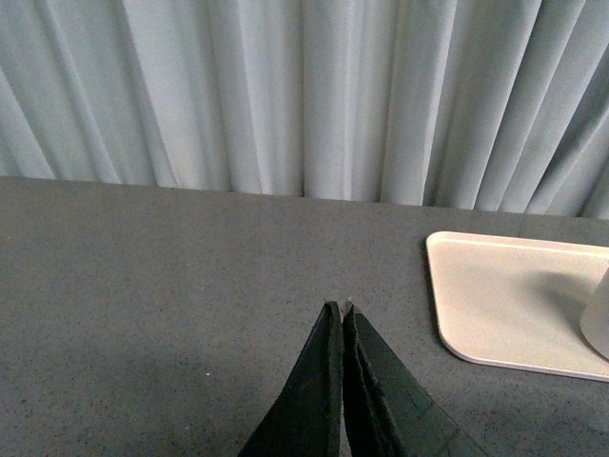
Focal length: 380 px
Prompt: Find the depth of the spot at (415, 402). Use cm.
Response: 6.5 cm

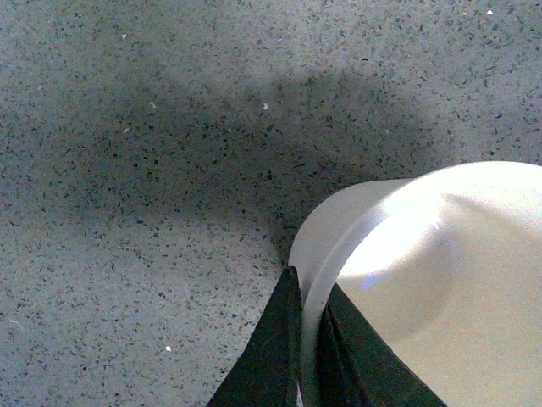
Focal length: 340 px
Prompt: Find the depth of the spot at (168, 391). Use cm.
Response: 17.8 cm

